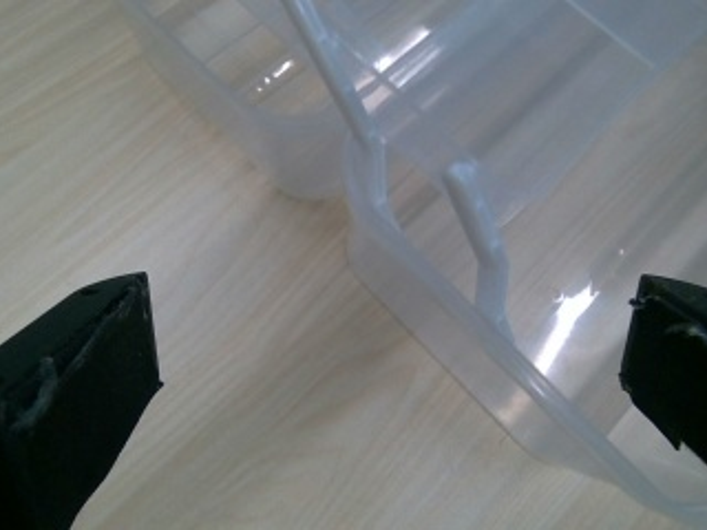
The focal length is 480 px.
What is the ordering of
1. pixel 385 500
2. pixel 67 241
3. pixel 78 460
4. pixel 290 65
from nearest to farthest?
pixel 78 460
pixel 385 500
pixel 67 241
pixel 290 65

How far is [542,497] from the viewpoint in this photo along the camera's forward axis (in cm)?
24.2

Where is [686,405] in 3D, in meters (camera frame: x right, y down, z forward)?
(0.053, 0.022, 0.077)

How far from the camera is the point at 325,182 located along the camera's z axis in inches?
10.97

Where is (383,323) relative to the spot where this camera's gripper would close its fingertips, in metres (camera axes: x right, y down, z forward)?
(0.008, 0.024, 0.146)

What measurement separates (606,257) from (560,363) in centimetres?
7.0

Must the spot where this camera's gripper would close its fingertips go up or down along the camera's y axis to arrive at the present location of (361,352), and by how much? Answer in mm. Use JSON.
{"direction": "down", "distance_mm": 39}

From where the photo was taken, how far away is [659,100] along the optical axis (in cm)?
31.0

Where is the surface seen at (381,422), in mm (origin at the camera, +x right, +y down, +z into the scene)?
(14, 81, 246)

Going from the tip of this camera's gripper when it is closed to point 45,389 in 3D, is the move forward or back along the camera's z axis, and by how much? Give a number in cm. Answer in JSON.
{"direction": "back", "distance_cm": 5.2}

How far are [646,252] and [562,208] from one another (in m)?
0.054

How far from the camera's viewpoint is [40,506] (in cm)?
6.0

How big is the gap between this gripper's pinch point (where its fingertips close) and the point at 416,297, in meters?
0.154

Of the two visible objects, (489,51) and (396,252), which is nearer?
(396,252)

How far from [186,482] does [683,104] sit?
37.0 cm

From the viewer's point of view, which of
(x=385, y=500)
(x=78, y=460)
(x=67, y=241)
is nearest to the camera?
(x=78, y=460)

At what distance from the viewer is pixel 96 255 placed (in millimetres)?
260

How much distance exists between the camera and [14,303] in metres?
0.250

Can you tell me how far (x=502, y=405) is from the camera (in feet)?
0.827

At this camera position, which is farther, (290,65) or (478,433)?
(290,65)

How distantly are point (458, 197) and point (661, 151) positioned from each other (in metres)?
0.135

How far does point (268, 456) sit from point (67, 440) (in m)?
0.188

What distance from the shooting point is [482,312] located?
264 millimetres

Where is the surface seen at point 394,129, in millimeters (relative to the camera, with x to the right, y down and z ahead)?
(25, -82, 292)

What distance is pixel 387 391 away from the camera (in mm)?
251

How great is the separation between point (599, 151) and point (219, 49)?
24.4 cm

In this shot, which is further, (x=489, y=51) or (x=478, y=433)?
(x=489, y=51)
